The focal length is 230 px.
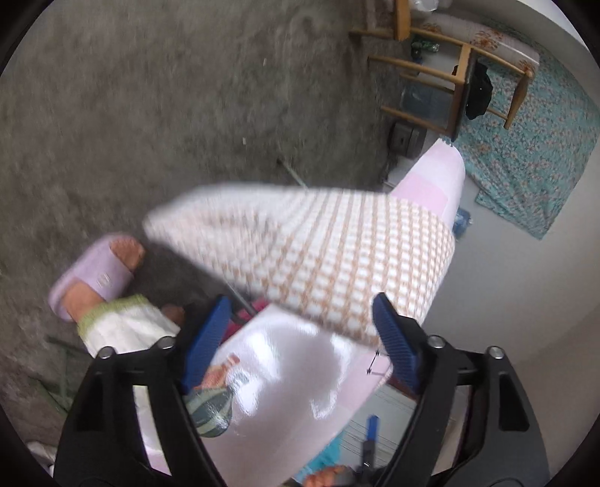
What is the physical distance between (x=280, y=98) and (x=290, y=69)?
9.3cm

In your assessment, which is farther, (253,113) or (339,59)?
(339,59)

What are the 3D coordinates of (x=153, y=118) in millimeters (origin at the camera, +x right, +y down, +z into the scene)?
(-273, -222, 318)

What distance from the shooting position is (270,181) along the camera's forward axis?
0.69 metres

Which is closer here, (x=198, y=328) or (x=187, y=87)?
(x=198, y=328)

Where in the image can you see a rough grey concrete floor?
(149,112)

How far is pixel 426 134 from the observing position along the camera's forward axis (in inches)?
52.48

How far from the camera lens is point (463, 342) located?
89.38 inches

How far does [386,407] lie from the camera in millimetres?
2540

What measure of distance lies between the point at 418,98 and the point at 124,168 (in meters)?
1.53

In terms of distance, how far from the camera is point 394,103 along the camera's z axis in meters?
1.12

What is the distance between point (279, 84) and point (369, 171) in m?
0.93

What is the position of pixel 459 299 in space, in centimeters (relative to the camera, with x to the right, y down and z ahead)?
(168.8, 65.0, 199.6)

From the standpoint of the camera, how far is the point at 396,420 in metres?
2.32

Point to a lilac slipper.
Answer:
[93, 270]

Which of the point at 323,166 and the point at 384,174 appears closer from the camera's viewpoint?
the point at 323,166

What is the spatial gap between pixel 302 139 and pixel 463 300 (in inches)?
92.36

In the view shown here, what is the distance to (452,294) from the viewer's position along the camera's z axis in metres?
2.03

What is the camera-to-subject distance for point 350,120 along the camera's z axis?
0.86 m
